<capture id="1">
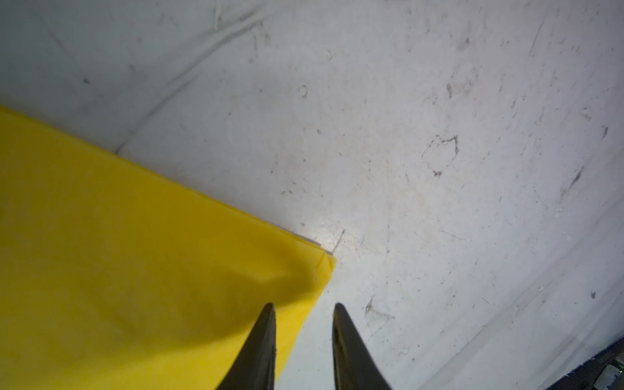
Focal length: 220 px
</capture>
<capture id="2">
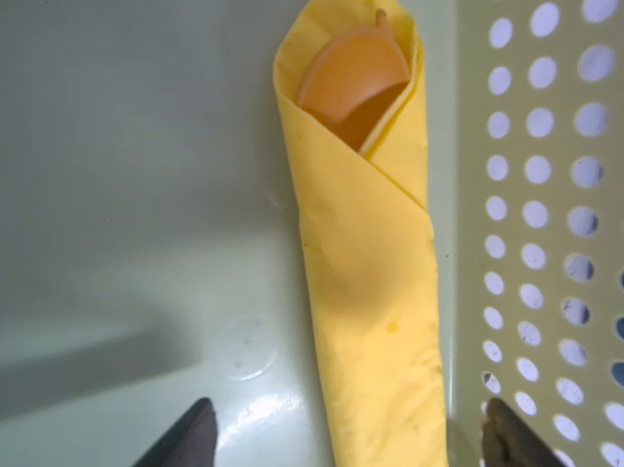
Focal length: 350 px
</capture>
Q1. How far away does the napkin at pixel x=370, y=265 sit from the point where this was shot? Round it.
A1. approx. 10 centimeters

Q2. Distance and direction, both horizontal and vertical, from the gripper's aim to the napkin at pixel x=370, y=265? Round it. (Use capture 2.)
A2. right 1 centimeter, up 3 centimeters

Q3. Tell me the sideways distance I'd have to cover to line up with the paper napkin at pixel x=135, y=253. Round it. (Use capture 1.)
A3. left 6 centimeters

